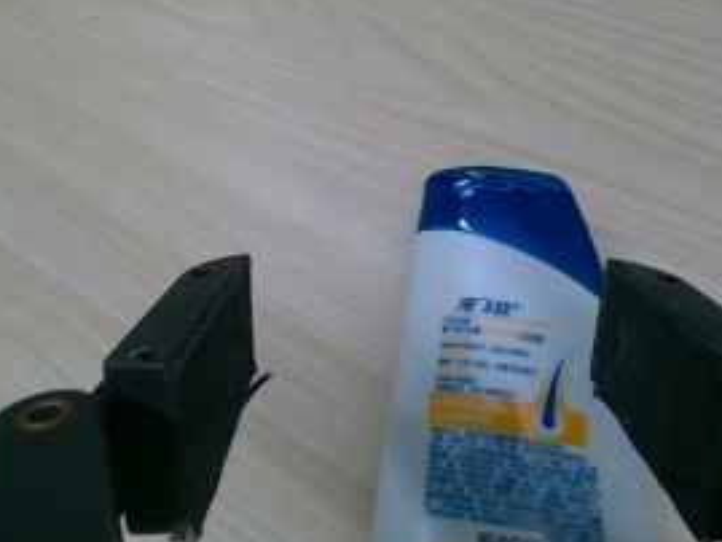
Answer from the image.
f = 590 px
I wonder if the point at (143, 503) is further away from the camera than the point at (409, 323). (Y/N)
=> N
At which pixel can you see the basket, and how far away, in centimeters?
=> I'd need a view that shows the basket, and this one doesn't.
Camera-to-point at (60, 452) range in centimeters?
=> About 6.0 cm.
